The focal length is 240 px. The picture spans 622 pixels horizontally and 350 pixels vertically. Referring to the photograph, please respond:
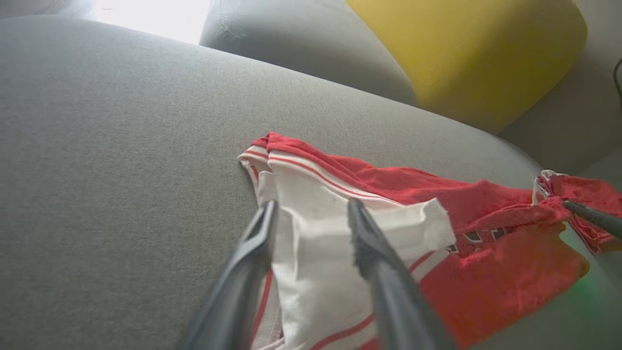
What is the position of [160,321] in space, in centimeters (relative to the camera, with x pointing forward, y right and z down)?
(11.8, -7.7, 7.0)

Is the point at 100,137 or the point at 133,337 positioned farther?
the point at 100,137

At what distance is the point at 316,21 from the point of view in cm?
60.7

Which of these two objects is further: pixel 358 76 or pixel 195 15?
pixel 195 15

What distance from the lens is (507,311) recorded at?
0.645ft

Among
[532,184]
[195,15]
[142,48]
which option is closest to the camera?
[142,48]

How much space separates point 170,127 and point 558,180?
62.7 centimetres

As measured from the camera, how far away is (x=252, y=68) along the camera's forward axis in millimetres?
311

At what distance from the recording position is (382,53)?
69.9cm

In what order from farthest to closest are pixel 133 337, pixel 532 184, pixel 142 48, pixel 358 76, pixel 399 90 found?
1. pixel 399 90
2. pixel 358 76
3. pixel 532 184
4. pixel 142 48
5. pixel 133 337

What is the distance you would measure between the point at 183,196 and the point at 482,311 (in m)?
0.25

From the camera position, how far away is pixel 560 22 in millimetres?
505

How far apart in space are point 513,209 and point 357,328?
10.04 inches

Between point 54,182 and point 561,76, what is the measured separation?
1009mm

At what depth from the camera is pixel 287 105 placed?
0.904 feet

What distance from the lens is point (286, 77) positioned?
1.077 ft

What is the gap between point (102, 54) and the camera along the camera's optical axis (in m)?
0.23

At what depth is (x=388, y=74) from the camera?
2.034ft

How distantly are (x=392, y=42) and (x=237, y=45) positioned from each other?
2.045 feet

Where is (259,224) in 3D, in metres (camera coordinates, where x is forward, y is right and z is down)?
(0.089, -0.020, 0.015)

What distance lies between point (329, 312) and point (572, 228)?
19.04 inches

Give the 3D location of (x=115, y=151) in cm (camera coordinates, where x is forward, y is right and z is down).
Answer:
(16.2, -13.8, -2.4)
